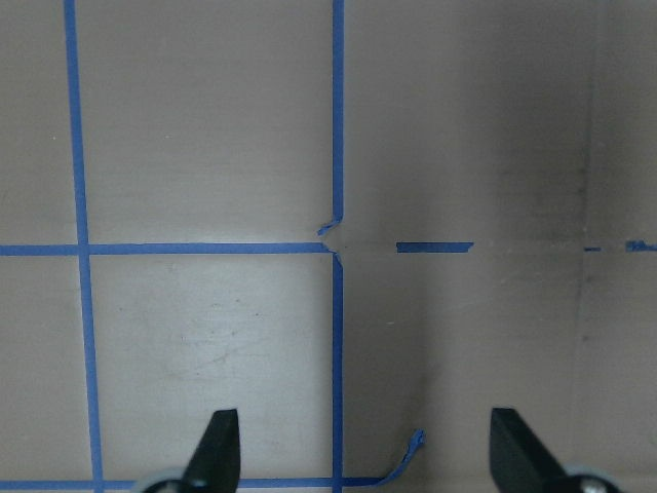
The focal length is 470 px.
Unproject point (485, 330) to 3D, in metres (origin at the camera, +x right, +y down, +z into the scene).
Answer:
(0.150, 0.083, 0.469)

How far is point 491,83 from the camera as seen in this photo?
17.36 inches

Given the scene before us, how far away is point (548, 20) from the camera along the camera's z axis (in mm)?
435

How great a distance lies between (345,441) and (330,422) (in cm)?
2.5

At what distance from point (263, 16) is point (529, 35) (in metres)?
0.244

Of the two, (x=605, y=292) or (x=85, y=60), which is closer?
(x=85, y=60)

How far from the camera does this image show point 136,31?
0.427 meters

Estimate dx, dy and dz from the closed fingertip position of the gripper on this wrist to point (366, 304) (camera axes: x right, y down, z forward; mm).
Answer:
(22, -1, 303)

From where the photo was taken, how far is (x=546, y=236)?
0.460m

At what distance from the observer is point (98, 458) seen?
475 millimetres

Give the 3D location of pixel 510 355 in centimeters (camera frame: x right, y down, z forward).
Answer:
(17.7, 10.9, 47.3)

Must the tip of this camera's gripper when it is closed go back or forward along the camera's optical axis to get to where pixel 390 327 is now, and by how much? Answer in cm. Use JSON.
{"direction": "forward", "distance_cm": 30.6}

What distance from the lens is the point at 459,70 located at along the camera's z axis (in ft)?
1.440

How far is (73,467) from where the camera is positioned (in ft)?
1.562

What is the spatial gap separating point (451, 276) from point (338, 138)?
0.172 meters

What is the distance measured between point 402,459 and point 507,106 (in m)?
0.362

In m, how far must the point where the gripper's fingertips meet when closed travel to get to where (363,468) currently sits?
0.365

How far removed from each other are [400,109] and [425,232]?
4.65 inches

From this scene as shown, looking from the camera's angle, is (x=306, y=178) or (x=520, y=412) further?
(x=520, y=412)

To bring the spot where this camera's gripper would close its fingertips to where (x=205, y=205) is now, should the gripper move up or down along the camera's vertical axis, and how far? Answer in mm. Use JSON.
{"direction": "up", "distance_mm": 96}

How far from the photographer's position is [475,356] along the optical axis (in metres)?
0.472

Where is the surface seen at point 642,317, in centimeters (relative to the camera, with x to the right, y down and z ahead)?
(30.8, 7.2, 47.2)

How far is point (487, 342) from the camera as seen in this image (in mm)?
471

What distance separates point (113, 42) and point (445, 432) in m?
0.490
